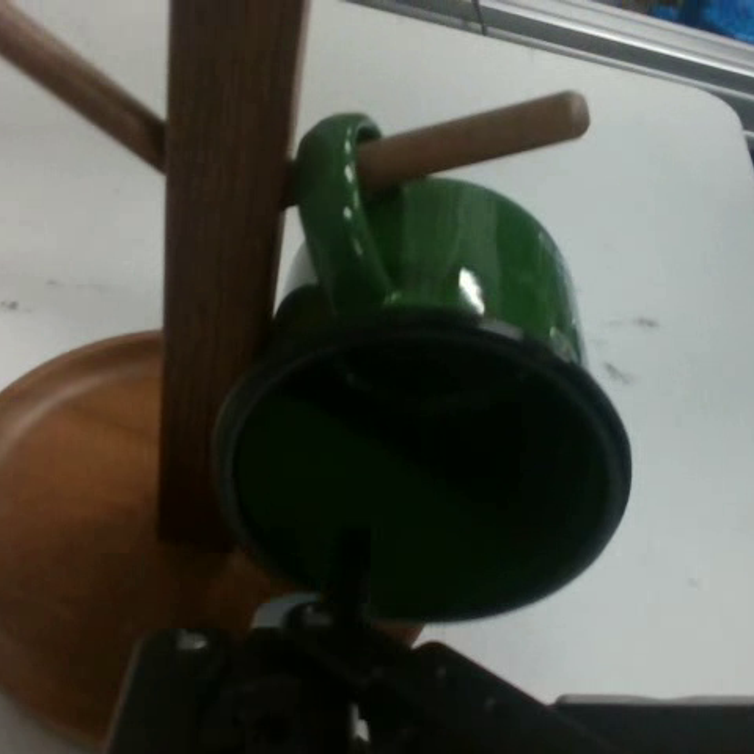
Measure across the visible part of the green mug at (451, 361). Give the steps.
Actual span ≈ 10.4 cm
Opposite edges: (377, 615), (500, 195)
Span in pixels = √((500 − 377)² + (615 − 195)²) = 438 px
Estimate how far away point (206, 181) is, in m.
0.185
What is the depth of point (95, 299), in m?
0.353
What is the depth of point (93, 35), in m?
0.484
